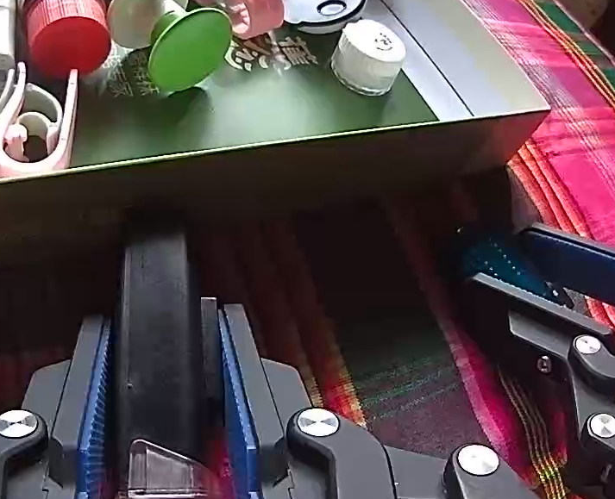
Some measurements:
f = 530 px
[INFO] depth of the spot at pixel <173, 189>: 12 cm
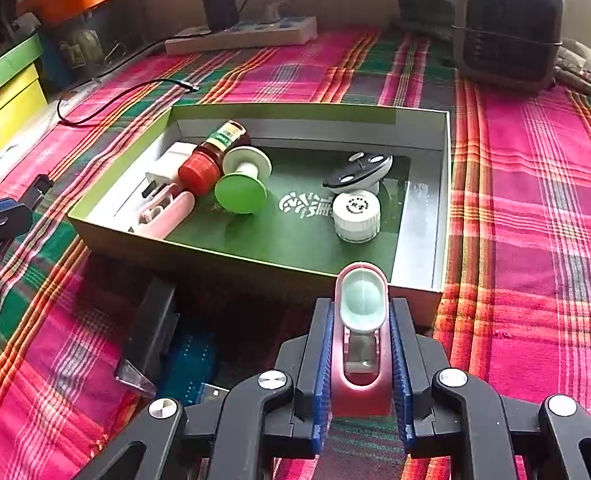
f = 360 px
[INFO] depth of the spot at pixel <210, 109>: 29 cm
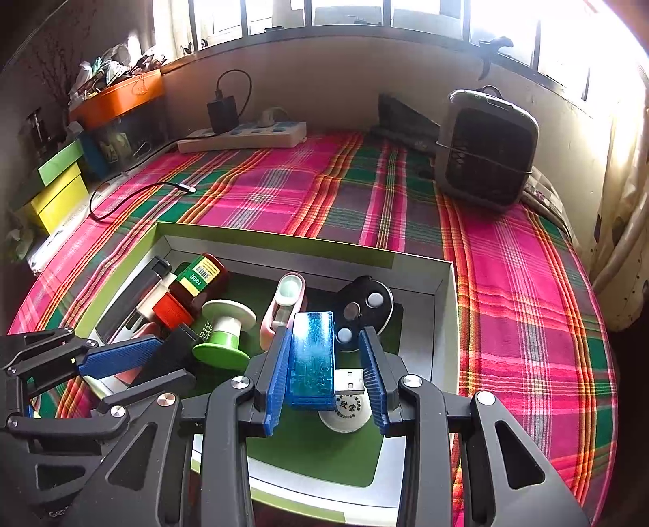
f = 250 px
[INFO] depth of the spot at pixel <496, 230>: 22 cm
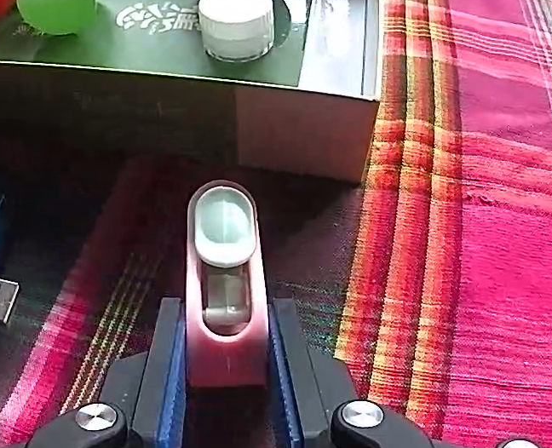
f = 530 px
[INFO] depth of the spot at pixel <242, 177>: 16 cm
